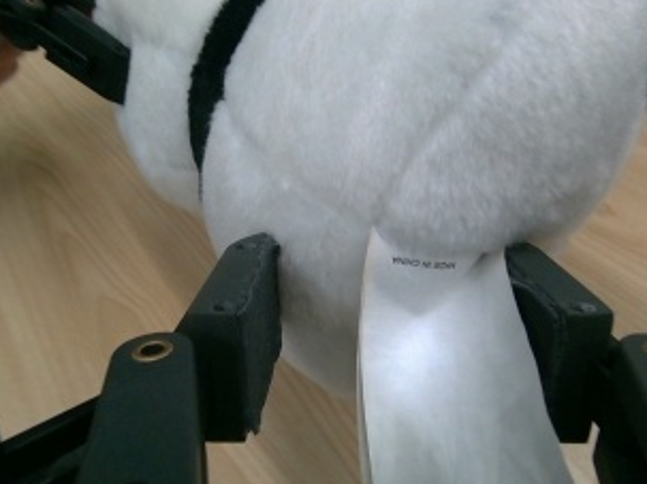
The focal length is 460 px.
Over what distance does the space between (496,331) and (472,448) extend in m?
0.020

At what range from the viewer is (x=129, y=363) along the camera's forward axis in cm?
6.4

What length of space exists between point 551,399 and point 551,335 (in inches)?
0.42

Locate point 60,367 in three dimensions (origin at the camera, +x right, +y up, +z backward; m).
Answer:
(-0.128, -0.061, -0.229)

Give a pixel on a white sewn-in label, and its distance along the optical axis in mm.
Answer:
(445,378), 74 mm

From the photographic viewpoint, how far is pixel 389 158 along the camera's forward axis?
0.090 m

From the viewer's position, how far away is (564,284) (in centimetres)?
7.7

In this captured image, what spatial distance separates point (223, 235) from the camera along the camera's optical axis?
0.122 meters

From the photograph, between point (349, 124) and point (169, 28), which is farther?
point (169, 28)

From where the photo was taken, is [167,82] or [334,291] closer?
[334,291]

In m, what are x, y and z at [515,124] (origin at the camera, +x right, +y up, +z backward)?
(0.032, 0.020, -0.076)

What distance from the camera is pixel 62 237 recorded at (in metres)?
0.279

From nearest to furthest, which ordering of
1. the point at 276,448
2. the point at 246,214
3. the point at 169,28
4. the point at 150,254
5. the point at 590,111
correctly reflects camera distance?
the point at 590,111 < the point at 246,214 < the point at 169,28 < the point at 276,448 < the point at 150,254

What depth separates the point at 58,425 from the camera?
0.213 ft

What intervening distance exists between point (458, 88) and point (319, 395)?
0.149m

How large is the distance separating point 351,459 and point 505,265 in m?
0.130

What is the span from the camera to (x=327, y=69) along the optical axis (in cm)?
10.1

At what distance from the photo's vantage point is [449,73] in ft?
0.290
